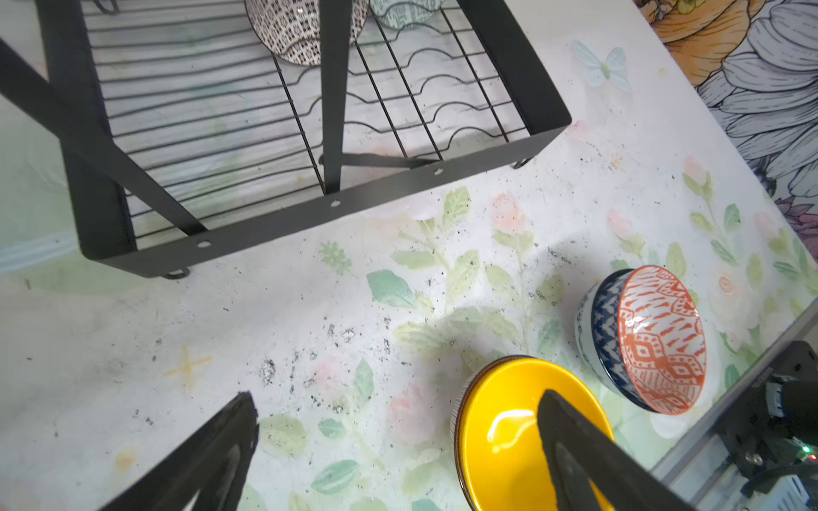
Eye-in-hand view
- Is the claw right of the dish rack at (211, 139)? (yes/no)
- yes
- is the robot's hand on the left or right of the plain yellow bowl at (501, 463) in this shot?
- left
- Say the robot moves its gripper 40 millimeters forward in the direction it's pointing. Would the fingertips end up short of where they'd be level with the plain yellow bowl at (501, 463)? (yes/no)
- yes
